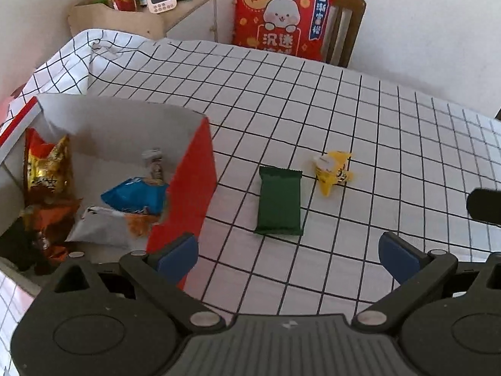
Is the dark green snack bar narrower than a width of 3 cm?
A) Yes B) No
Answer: B
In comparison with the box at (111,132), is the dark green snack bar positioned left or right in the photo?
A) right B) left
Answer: A
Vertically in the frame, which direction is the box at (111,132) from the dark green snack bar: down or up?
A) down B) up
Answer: B
